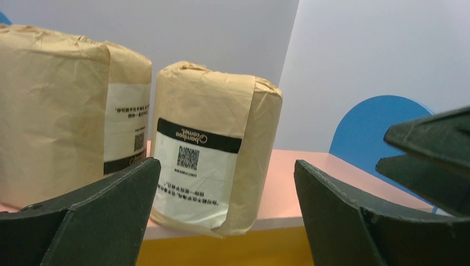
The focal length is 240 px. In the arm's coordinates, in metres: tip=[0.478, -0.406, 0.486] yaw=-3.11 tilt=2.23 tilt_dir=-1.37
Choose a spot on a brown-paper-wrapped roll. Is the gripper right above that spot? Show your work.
Brown-paper-wrapped roll: at (218, 108)
Where the gripper would land: (225, 163)
Gap right in the picture ≈ -0.012 m
Gap up in the picture ≈ 0.005 m
Picture right, in the arm's axes = (cos(yaw), sin(yaw)) = (cos(-3.11), sin(-3.11)) = (-1.000, -0.032)
Picture up, in the arm's axes = (-sin(yaw), cos(yaw)) = (0.032, -1.000)
Move = gap right × picture right + gap up × picture up = -0.012 × (-1.000, -0.032) + 0.005 × (0.032, -1.000) = (0.012, -0.005) m
Goal = tip + move = (0.478, -0.406) + (0.012, -0.005) = (0.490, -0.411) m
Distance to move = √(0.012² + (-0.005)²) = 0.013 m
Lined up (within 0.02 m)? 0.013 < 0.02, so yes
